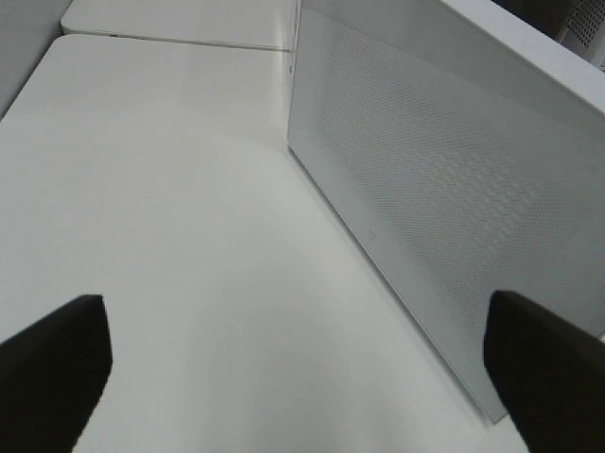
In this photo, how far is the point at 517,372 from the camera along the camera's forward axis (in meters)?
0.11

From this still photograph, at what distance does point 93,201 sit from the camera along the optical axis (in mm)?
460

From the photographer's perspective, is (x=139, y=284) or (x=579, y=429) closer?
(x=579, y=429)

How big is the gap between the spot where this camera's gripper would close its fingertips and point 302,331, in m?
0.27

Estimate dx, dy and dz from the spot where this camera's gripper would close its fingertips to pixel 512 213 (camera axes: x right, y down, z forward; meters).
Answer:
(0.119, -0.027, 0.142)

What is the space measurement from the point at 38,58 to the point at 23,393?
0.66 metres

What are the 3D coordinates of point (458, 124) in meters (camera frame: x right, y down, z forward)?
(0.094, -0.049, 0.281)

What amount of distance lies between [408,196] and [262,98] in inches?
12.09

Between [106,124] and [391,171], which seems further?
[106,124]

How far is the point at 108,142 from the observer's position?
51.8 cm

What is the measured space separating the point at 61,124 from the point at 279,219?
280 mm

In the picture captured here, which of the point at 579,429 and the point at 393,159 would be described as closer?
the point at 579,429

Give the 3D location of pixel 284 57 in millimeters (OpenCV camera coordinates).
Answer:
(-24, -211, 661)

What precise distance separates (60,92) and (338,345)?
0.45m

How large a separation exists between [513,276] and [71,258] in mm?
355

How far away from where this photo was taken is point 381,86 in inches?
13.33

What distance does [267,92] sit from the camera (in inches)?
23.70

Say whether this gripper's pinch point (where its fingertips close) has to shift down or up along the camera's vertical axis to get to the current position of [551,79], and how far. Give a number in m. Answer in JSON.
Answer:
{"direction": "up", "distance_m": 0.090}

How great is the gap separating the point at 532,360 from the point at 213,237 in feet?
1.20

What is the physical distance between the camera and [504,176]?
260 mm

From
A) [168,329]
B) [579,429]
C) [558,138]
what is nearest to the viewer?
[579,429]

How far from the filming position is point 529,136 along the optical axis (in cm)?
23.7

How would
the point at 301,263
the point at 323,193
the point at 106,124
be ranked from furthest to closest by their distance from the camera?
the point at 106,124
the point at 323,193
the point at 301,263

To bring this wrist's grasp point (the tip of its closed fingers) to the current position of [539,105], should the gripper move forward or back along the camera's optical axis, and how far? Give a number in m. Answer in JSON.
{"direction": "forward", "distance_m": 0.107}

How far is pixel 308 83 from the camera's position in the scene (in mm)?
439

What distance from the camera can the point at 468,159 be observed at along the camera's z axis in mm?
281

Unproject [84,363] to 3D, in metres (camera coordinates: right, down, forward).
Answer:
(-0.049, 0.036, 0.106)
